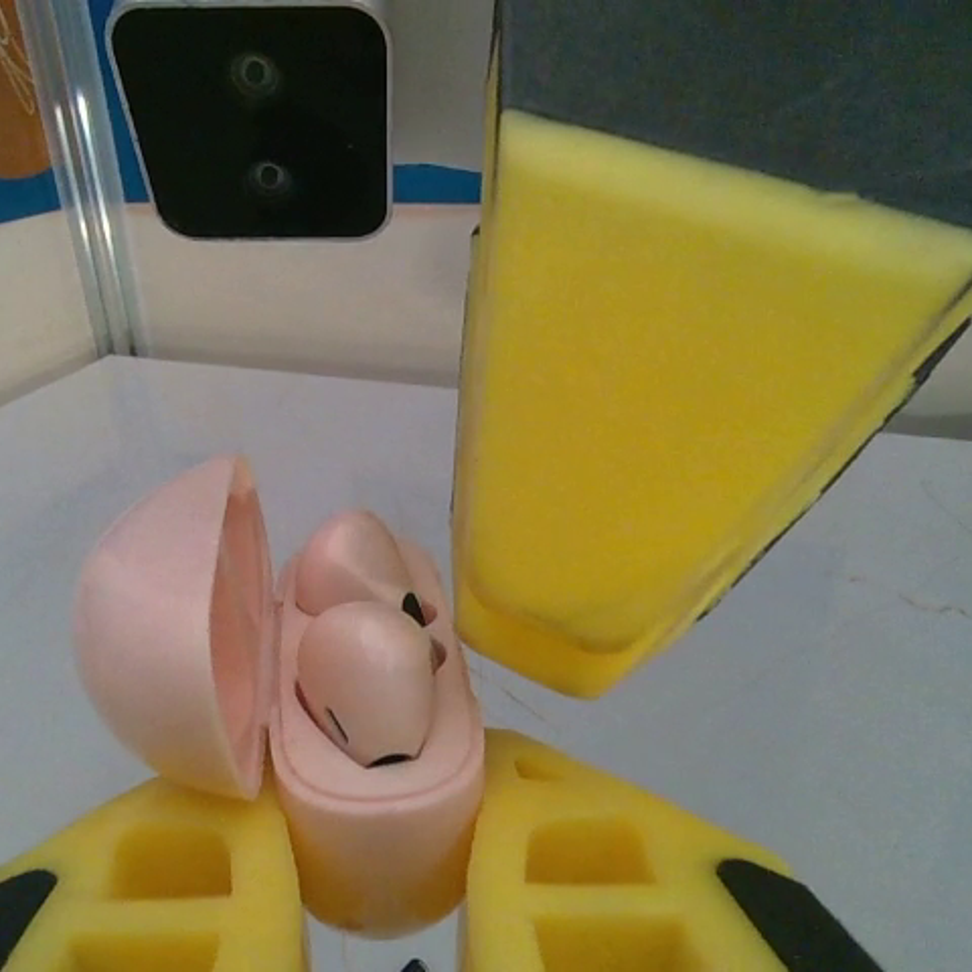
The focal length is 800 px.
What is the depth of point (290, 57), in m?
0.119
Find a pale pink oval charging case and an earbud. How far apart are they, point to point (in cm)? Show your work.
Pale pink oval charging case: at (185, 626), depth ≈ 6.6 cm
Earbud: at (365, 659), depth ≈ 7.1 cm
Difference in the image plane ≈ 1.5 cm
Depth difference = 7.1 - 6.6 = 0.5 cm
Total distance = √(difference in the image plane² + depth difference²) = √(1.5² + 0.5²) = 1.6 cm
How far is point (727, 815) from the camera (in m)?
0.254
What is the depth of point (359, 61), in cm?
11.9
